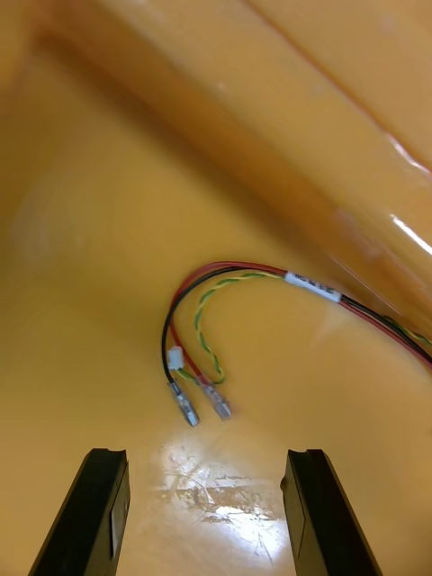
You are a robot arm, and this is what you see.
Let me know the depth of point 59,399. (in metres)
0.157 m.
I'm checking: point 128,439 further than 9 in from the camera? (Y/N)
N.
